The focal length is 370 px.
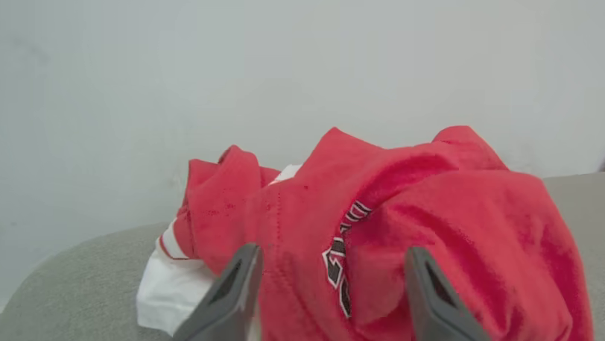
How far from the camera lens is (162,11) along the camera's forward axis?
425mm

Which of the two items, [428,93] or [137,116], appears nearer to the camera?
[137,116]

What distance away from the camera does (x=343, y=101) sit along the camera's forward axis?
0.566 metres

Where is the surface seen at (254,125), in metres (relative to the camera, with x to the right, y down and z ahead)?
(-0.068, -0.062, 0.530)

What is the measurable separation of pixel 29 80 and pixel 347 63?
38.0cm

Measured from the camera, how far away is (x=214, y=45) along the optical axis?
0.461 meters

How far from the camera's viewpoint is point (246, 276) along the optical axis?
88 mm

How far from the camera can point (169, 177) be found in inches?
20.39

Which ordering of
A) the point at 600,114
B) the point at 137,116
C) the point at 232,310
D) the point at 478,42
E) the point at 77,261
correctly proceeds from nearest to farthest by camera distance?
the point at 232,310, the point at 77,261, the point at 137,116, the point at 478,42, the point at 600,114

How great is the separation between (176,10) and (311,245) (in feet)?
1.297

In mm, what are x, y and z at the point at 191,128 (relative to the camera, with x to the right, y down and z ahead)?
(-146, -53, 499)

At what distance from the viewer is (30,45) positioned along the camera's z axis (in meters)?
0.395

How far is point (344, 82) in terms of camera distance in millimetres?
551

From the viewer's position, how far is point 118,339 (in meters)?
0.205

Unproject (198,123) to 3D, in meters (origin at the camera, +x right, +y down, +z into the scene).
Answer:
(-0.136, -0.060, 0.498)

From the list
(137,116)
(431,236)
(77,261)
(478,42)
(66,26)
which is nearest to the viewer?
(431,236)

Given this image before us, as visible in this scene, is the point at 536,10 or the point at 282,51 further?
the point at 536,10

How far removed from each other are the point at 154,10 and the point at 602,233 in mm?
536

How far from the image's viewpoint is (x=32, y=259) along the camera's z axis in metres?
0.497

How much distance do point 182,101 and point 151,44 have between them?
72 mm

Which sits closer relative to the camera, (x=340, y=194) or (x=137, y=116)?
(x=340, y=194)

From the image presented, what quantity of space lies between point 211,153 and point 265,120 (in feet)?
0.289

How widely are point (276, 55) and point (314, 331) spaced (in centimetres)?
42.6
